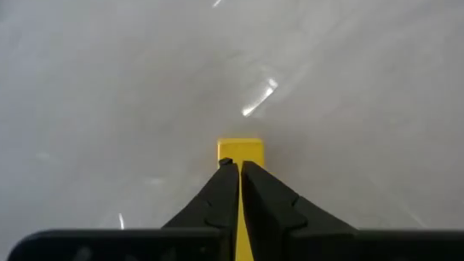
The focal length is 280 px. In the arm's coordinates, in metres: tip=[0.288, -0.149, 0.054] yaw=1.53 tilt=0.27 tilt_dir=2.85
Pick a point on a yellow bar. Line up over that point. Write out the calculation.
Yellow bar: pixel (242, 149)
Going straight down, the gripper lands at: (227, 149)
Error right in the image ≈ 0.009 m
Error up in the image ≈ 0.000 m
Image right, in the arm's axes = (cos(yaw), sin(yaw)) = (cos(1.53), sin(1.53)) = (0.041, 0.999)
Image up, in the arm's axes = (-sin(yaw), cos(yaw)) = (-0.999, 0.041)
Move = error right × image right + error up × image up = 0.009 × (0.041, 0.999) + 0.000 × (-0.999, 0.041) = (0.000, 0.009) m
Goal = tip + move = (0.288, -0.149) + (0.000, 0.009) = (0.288, -0.140) m
Length of the move = √(0.000² + 0.009²) = 0.009 m
Lined up before the move (within 0.02 m)? 0.009 < 0.02, so yes
